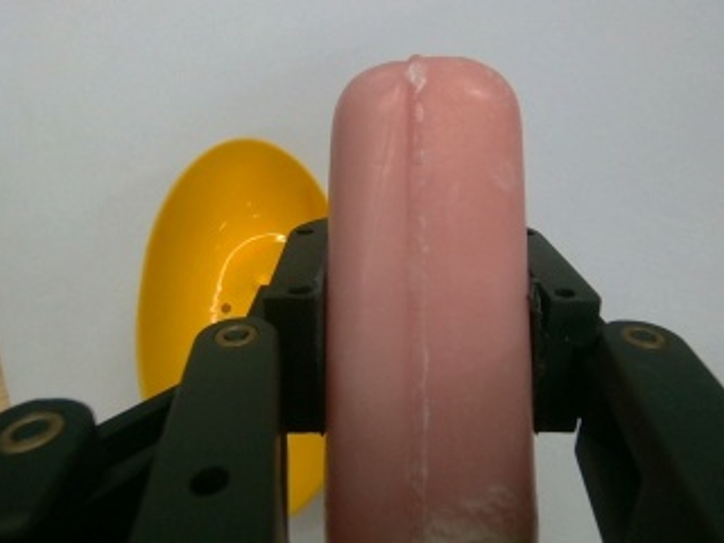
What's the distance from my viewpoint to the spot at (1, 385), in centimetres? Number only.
21.6
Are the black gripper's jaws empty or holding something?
Holding something
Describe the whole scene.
A black robot gripper holds a long pink object with a rounded end, which looks like a sausage. Behind it, a yellow oval dish with small holes lies on a plain white surface.
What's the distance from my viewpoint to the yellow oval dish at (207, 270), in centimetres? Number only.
18.9
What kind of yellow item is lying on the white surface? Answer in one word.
Dish
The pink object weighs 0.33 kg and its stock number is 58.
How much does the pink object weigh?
The pink object weighs 0.33 kg.
